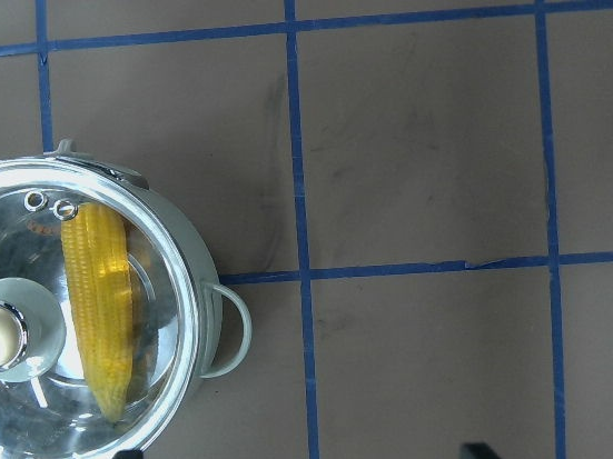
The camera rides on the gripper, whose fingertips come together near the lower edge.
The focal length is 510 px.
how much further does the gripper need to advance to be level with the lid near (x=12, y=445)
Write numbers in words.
two hundred twenty-eight millimetres
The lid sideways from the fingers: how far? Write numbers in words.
two hundred three millimetres left
